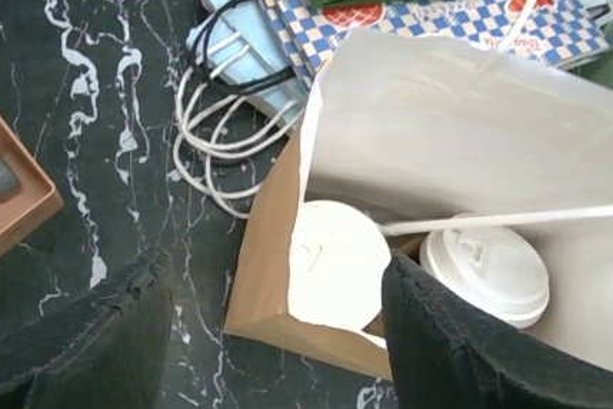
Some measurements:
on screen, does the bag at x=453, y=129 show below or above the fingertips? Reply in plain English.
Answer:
The bag at x=453, y=129 appears above the fingertips in the image.
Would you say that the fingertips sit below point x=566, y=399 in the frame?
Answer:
No.
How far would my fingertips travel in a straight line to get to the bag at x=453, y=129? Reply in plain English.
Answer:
The bag at x=453, y=129 sits 20.9 centimetres from the gripper's fingertips.
